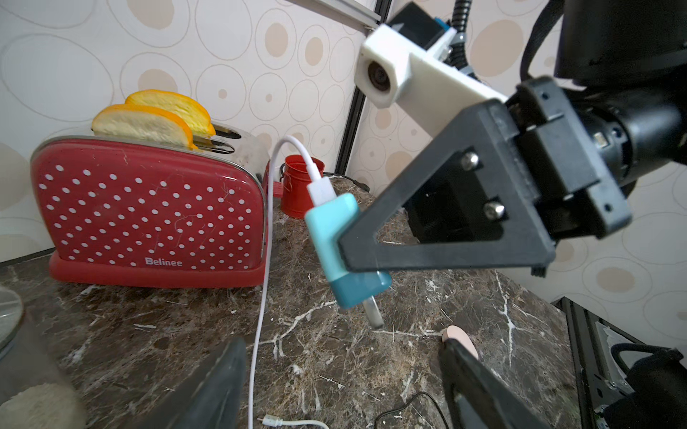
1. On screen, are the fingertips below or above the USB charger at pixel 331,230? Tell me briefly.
The fingertips appear below the USB charger at pixel 331,230 in the frame.
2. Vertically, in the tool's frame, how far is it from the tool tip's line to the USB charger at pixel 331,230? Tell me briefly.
3.4 centimetres up in the tool frame.
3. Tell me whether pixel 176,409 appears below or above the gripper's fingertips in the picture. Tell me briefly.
In the picture, pixel 176,409 is below the gripper's fingertips.
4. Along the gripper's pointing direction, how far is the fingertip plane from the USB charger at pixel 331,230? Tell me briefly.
3.0 centimetres forward.
